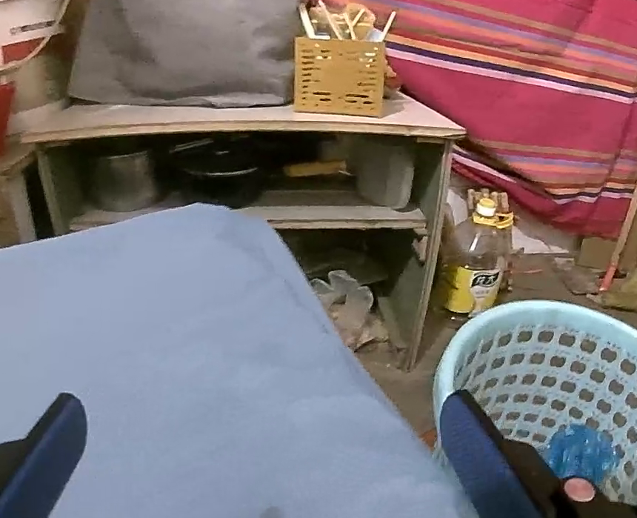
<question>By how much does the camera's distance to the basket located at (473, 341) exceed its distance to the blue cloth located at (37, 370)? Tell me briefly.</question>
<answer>Roughly 5.1 cm.</answer>
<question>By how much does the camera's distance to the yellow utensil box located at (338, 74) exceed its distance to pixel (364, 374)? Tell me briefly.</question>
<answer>Roughly 40.2 cm.</answer>
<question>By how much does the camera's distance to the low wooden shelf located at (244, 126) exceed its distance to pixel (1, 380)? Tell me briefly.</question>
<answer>Roughly 42.5 cm.</answer>
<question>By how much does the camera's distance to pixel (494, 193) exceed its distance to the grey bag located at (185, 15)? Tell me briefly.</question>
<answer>Roughly 57.2 cm.</answer>
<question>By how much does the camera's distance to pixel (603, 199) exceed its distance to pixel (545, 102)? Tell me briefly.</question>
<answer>Roughly 22.1 cm.</answer>
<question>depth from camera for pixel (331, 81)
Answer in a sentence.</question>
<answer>I'd say 72.5 cm.</answer>
